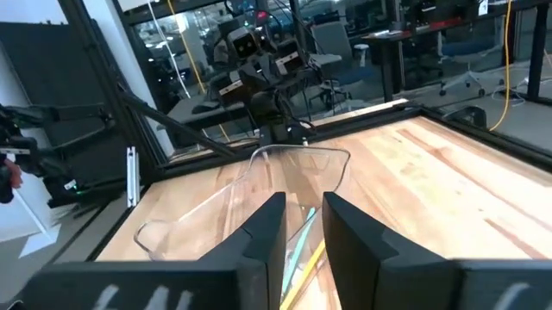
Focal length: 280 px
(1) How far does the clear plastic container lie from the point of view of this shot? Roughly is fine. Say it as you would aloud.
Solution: fifty-eight centimetres
